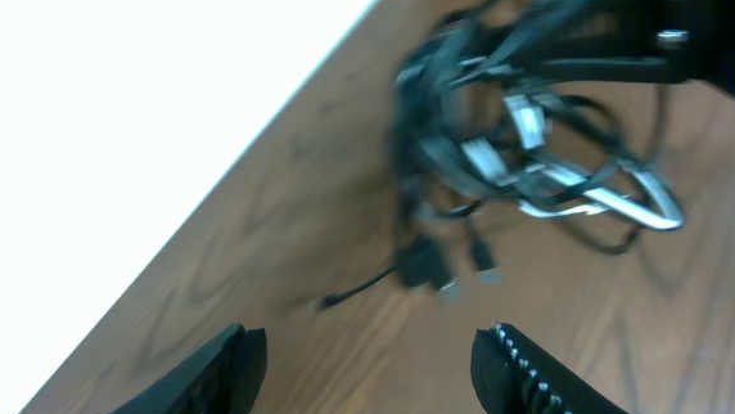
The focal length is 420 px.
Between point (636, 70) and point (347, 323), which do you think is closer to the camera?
point (636, 70)

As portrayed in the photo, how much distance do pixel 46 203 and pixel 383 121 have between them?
0.420 metres

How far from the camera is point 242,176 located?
0.616 metres

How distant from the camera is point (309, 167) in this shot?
1.952 feet

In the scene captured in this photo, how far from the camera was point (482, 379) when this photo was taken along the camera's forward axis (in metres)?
0.088

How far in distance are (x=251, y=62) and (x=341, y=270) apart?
0.339 meters

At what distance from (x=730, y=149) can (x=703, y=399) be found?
28.4cm

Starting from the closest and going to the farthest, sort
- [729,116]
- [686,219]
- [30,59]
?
[30,59] → [686,219] → [729,116]

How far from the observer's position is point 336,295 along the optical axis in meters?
0.472

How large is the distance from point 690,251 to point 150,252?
2.062 ft

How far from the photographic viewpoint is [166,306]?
514 mm

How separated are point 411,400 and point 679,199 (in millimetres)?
351

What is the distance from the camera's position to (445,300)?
439mm

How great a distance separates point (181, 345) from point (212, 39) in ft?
1.258

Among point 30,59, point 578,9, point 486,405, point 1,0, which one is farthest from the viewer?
point 30,59

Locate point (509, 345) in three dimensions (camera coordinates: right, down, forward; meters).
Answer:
(0.027, 0.027, 0.080)

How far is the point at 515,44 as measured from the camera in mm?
172

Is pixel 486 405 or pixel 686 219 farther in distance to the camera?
pixel 686 219

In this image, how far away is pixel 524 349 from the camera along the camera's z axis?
7.9 cm

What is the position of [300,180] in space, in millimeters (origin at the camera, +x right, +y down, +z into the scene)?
(-94, -37, 584)

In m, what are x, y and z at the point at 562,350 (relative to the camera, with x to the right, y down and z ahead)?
(0.181, 0.133, 0.387)

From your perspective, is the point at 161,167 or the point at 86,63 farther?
the point at 161,167

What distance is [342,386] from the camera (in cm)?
41.4
